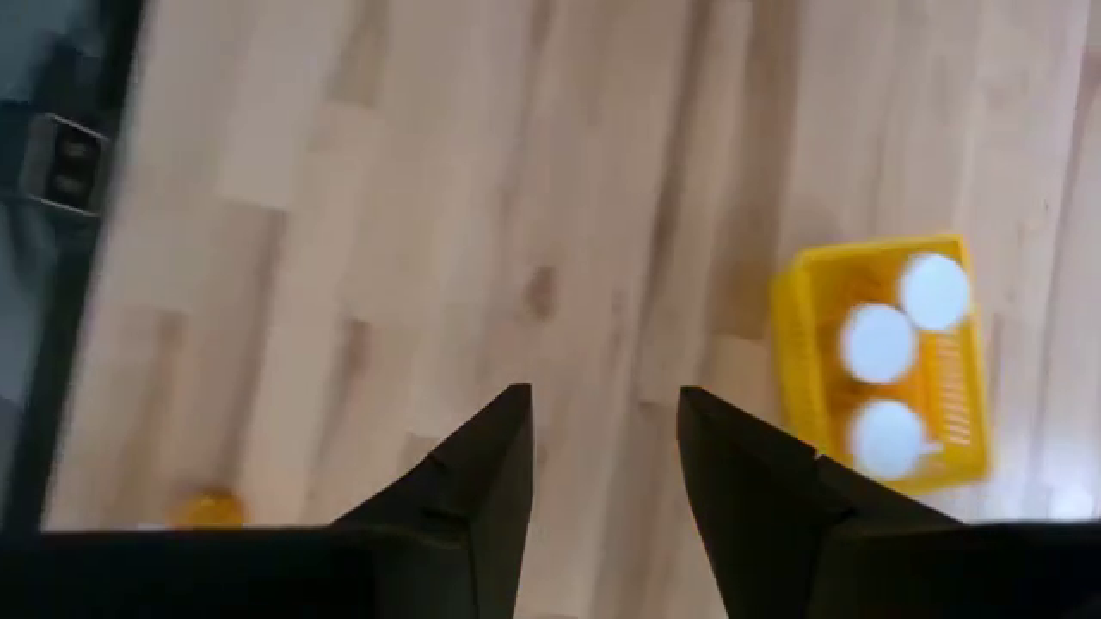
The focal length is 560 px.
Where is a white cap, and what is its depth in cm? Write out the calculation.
Location: (934, 286)
Edge pixels: (934, 253), (934, 330)
Size in the image = 330 − 253 = 77 px
Actual size ≈ 4.4 cm
Depth = focal length × actual size / size in the image = 560 × 4.4 / 77 = 32.0 cm
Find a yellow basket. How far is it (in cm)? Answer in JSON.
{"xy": [843, 275], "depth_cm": 32.7}
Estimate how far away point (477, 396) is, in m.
0.345
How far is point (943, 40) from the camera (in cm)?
39.8
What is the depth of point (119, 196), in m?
0.313
